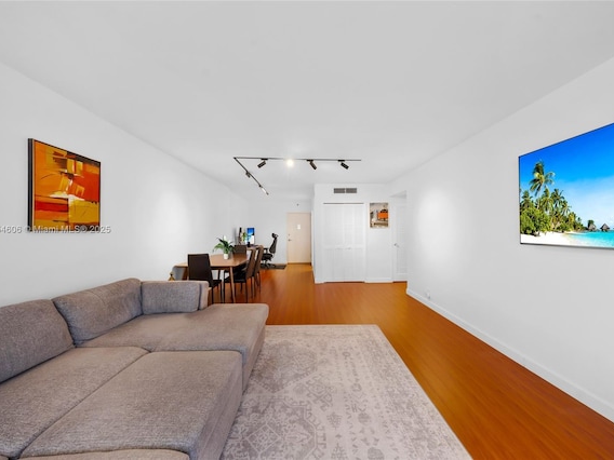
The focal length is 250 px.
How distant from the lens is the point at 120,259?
3080 mm

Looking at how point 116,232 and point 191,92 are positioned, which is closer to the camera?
point 191,92

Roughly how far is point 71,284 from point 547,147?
14.9ft

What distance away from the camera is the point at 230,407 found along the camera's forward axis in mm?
1629

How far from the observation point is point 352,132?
120 inches

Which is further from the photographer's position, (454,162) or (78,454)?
(454,162)

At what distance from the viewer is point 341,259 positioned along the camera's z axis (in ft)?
21.3

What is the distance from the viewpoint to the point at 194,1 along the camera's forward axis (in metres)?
1.37

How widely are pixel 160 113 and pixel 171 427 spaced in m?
2.76

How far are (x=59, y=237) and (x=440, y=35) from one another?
3.43 metres

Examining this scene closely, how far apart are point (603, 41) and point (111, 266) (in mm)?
4687

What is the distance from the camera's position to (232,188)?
7.02 meters

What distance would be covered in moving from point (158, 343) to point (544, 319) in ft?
10.8

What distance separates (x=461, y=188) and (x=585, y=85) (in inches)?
63.3

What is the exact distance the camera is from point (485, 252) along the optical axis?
2.88 m

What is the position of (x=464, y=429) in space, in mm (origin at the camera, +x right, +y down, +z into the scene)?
(1089, 1371, 1660)

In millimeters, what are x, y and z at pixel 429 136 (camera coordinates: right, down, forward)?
(1596, -1206, 3131)

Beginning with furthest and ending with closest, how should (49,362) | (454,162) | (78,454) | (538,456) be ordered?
(454,162) > (49,362) > (538,456) > (78,454)

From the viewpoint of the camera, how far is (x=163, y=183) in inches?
155

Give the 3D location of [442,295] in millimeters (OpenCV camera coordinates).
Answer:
(2154, 1029, 3817)

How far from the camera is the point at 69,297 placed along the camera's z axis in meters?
2.05

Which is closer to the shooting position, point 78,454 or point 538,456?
point 78,454

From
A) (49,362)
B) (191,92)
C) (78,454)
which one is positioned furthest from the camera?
(191,92)
